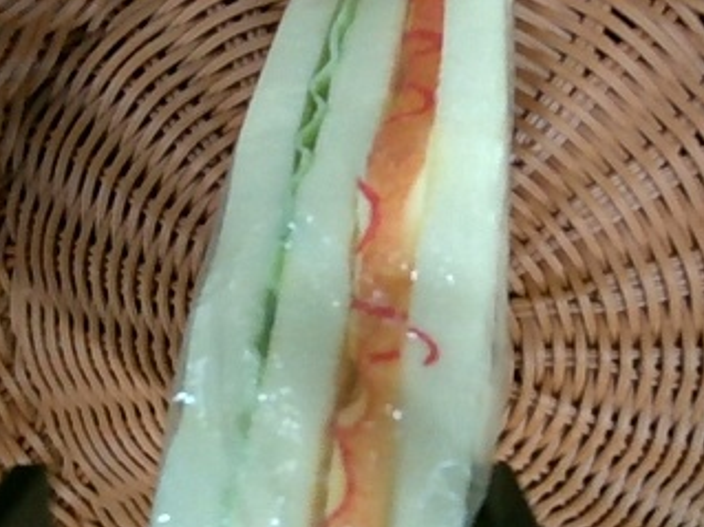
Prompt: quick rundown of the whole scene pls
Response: A wrapped sandwich on white bread lies in a brown woven basket, seen close up. It has a green leafy layer and an orange filling with thin red strips. Dark gripper tips show at the bottom left and bottom right.

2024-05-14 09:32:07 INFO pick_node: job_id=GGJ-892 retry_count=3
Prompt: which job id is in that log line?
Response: GGJ-892

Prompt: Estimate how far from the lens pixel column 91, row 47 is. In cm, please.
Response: 22 centimetres.

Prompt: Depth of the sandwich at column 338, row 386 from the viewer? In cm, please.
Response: 14 centimetres.

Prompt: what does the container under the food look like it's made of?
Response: It looks like woven wicker or rattan.

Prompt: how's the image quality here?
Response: It's a bit soft and grainy, with some small bright glints on the wrapping.

